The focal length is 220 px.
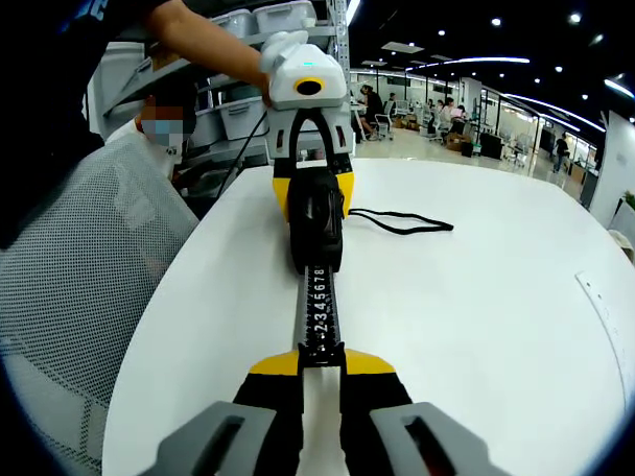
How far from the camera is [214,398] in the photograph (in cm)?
11.3

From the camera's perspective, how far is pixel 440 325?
15.0 centimetres

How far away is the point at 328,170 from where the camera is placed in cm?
21.4

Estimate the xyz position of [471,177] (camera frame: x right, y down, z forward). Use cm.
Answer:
(36.6, -14.9, 42.0)

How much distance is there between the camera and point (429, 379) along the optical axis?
115mm

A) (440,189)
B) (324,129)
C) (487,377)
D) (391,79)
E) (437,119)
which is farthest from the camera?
(391,79)

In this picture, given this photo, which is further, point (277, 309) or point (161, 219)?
point (161, 219)

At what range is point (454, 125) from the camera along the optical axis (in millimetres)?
3657

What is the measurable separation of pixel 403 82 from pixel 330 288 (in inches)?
263.23

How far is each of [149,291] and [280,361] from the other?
249 mm

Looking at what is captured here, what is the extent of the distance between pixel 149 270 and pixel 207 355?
175 millimetres

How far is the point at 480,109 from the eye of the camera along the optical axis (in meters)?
3.251

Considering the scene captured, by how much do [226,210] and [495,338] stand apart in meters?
0.393

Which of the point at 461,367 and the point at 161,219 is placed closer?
the point at 461,367

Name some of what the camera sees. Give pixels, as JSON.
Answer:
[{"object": "dark sleeve", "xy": [102, 26]}]

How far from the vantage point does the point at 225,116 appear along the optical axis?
1056 mm

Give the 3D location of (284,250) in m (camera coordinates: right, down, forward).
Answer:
(-0.037, 0.013, 0.245)

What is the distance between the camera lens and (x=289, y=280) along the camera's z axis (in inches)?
8.14
